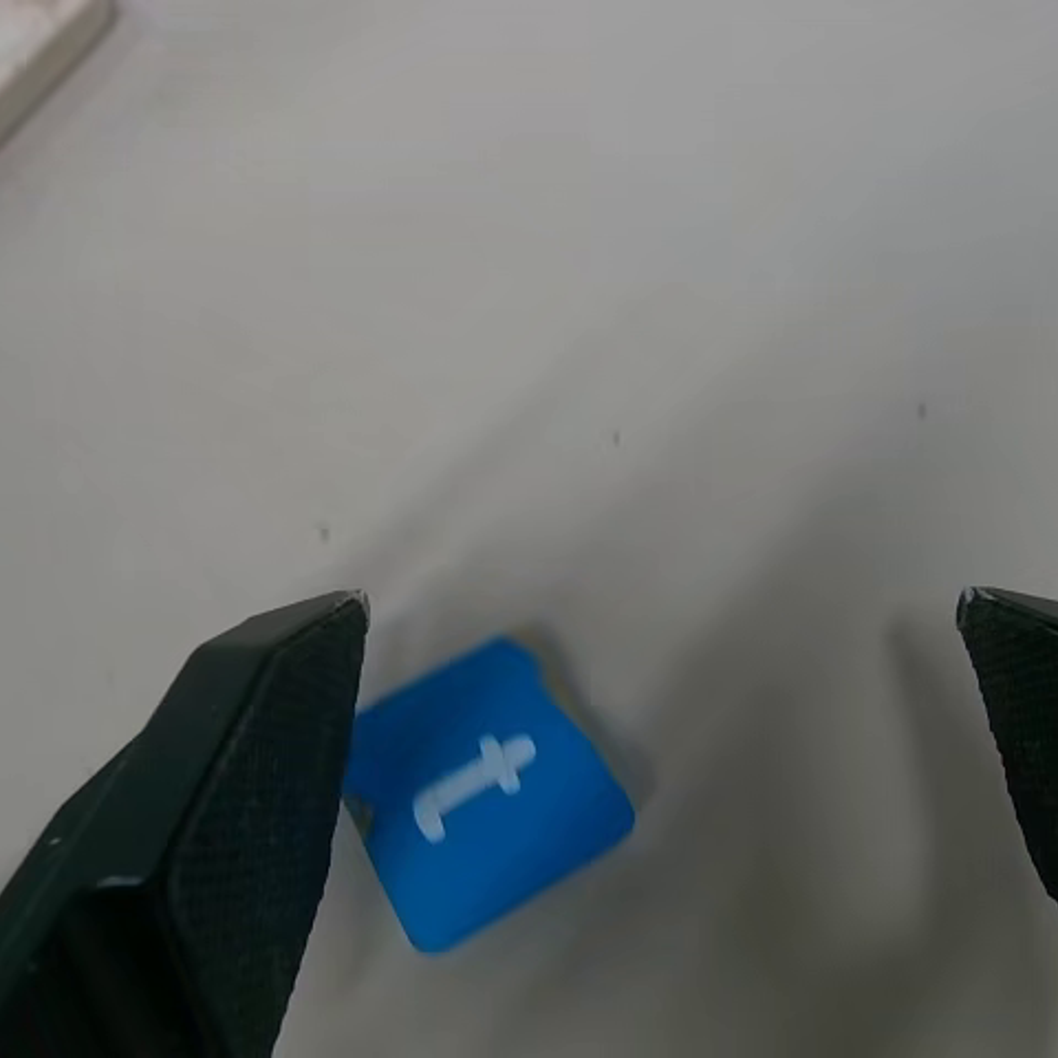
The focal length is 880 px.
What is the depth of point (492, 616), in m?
0.121
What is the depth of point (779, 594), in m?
0.124
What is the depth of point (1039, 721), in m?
0.085
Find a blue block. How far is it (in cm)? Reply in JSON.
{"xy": [486, 794], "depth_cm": 10.5}
